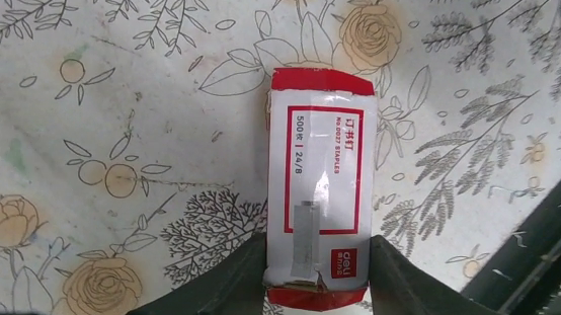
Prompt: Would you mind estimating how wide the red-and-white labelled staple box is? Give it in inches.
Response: 1.4

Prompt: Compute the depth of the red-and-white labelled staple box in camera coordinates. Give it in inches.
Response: 5.2

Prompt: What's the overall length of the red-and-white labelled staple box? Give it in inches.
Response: 3.2

